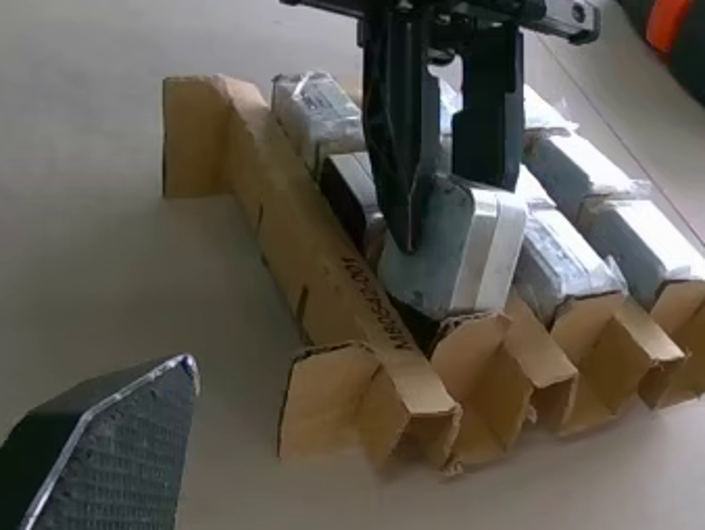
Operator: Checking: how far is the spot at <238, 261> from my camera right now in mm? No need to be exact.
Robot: 298 millimetres, roughly.
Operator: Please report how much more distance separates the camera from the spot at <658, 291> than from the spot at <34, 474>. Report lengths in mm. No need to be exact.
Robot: 192 millimetres farther.
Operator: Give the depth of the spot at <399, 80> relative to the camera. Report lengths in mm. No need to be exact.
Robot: It's about 232 millimetres away.
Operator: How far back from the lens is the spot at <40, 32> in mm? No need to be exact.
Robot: It's about 395 millimetres away.
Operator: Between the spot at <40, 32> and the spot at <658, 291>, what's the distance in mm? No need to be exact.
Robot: Around 301 millimetres, point to point.
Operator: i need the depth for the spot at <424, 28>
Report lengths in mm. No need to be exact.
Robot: Maybe 232 millimetres.
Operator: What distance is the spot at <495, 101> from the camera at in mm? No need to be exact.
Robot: Around 250 millimetres.
